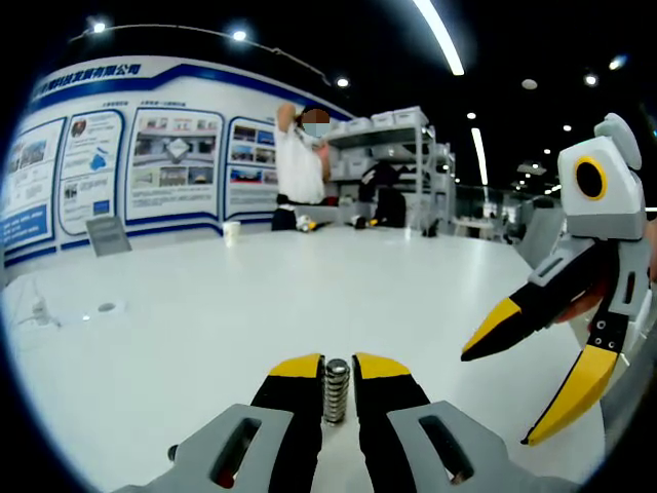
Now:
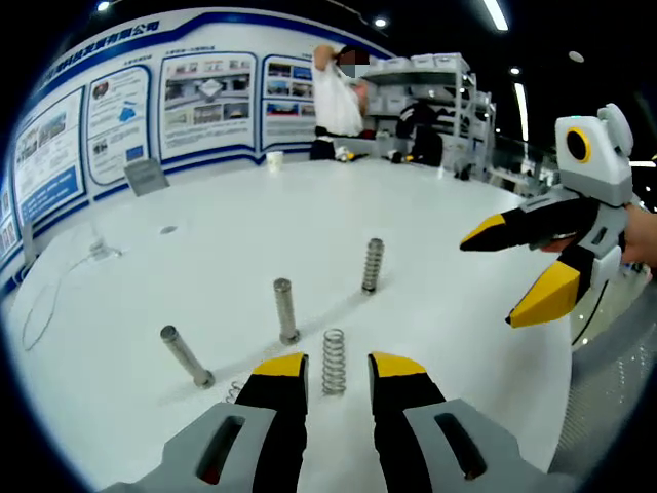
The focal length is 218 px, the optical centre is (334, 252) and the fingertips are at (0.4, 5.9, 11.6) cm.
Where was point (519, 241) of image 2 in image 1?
[536, 327]
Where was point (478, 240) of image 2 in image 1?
[487, 340]
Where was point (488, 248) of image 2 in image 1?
[498, 347]
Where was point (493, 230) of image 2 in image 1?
[505, 323]
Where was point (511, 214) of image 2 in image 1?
[523, 293]
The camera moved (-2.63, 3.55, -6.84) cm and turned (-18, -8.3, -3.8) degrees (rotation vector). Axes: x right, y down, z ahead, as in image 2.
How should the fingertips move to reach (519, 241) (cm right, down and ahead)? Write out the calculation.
Match in image 1: (536, 327)
Lens distortion: too large to triangulate
Estimated depth ~ 14.7 cm
Right of the camera ~ 17.1 cm
Down from the camera ~ -0.9 cm
Offset = (right, down, depth) - fingertips = (17.1, -0.9, 14.7) - (0.4, 5.9, 11.6) = (16.7, -6.8, 3.1) cm
Between the fingers? no
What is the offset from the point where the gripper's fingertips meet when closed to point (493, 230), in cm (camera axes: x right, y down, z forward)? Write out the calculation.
Match in image 1: (505, 323)
Lens distortion: noticeable, but triangulation still works here
Without the rotation = (505, 323) rotated by (18, 8.3, 3.8) degrees = (546, 269)
Shift in x = 546 - 493 = 53 px
Pixels from centre = 546 - 334 = 212 px
Depth = (focal length * move right - pixels from centre * move ahead) / shift = (218 * (-2.63) - 212 * (-6.84)) / 53 = (-573.34 - (-1450.08)) / 53 = 876.74 / 53 = 16.5 cm
Right of the camera ~ 14.9 cm
Down from the camera ~ -2.0 cm
Offset = (right, down, depth) - fingertips = (14.9, -2.0, 16.5) - (0.4, 5.9, 11.6) = (14.5, -7.9, 4.9) cm
Between the fingers? no
